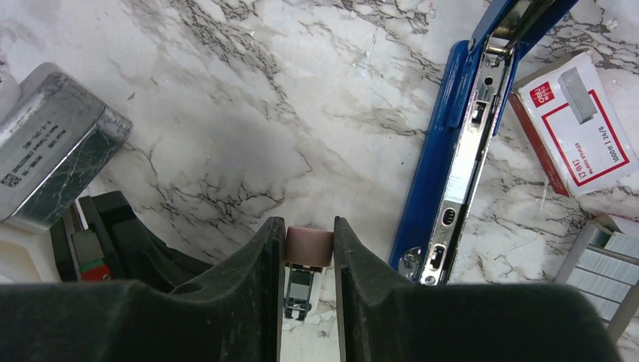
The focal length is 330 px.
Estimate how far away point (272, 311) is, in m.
0.090
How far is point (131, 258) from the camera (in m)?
0.117
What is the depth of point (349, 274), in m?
0.082
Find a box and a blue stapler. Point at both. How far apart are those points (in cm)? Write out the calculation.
Box: pixel (562, 105), depth ≈ 16.7 cm
Blue stapler: pixel (518, 20), depth ≈ 13.6 cm
Offset across the image ≈ 5.1 cm
Depth offset = 16.7 - 13.6 = 3.1 cm
Straight-line distance = sqrt(offset across the image^2 + depth offset^2) = sqrt(5.1^2 + 3.1^2) = 6.0 cm
